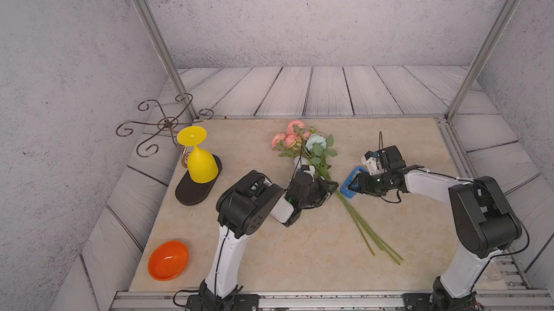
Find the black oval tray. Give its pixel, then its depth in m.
(182, 185), 0.992 m
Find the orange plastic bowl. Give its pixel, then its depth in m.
(169, 260), 0.815 m
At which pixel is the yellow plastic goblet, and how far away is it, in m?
(202, 167), 0.781 m
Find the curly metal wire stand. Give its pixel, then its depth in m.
(170, 123), 0.783 m
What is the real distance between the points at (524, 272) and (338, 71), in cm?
92.6
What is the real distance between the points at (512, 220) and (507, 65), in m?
0.654
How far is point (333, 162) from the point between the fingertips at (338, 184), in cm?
11.6
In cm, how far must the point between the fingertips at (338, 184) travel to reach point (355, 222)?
14.7
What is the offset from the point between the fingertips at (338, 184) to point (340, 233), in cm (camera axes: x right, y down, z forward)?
-0.3, 14.7, -8.8
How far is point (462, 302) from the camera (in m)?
0.644
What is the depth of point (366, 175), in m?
0.871
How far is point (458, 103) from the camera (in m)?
1.183
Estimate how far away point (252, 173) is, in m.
0.632
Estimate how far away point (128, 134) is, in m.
0.736
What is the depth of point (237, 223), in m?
0.551
